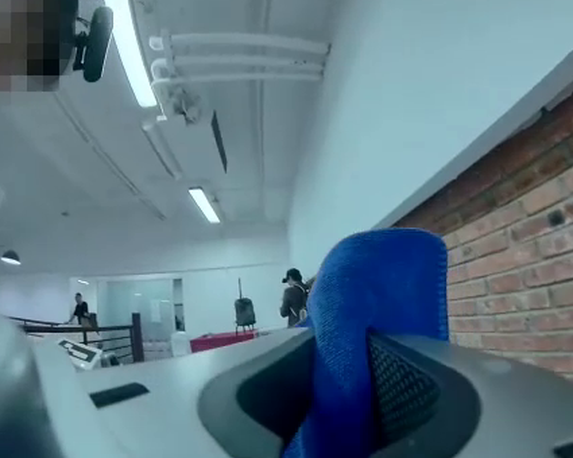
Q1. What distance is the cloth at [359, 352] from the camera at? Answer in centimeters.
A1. 8.9cm

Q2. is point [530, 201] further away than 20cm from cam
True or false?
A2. true

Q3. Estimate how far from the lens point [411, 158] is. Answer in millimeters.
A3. 555mm

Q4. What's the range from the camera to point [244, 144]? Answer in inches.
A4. 112.4in

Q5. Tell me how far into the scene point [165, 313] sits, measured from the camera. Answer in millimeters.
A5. 4331mm

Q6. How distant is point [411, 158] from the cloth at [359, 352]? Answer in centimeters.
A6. 66.1cm

